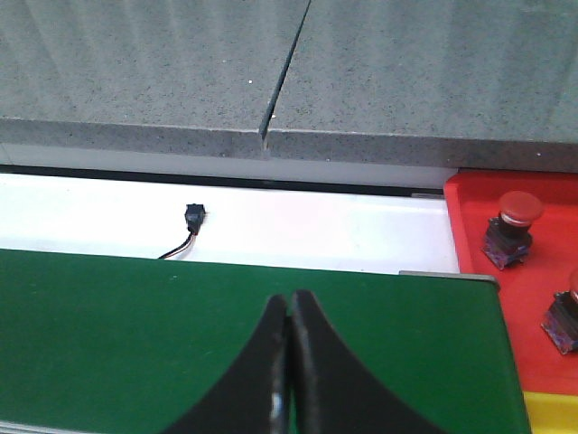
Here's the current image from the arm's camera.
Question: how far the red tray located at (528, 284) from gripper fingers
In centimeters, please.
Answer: 40.6 cm

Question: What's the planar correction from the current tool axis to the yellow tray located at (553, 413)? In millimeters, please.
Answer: 197 mm right, 194 mm down

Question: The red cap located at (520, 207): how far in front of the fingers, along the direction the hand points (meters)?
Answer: 0.292 m

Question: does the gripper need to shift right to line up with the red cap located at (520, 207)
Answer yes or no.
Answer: Yes

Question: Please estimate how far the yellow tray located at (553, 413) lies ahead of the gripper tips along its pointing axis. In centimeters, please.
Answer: 16.5 cm

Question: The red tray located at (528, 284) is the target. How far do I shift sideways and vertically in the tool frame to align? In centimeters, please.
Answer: 23.4 cm right, 15.6 cm down

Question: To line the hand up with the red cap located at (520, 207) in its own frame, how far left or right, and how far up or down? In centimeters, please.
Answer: 21.2 cm right, 7.5 cm down

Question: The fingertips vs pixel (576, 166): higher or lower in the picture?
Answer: Lower

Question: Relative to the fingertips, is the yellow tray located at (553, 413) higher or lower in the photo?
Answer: Lower

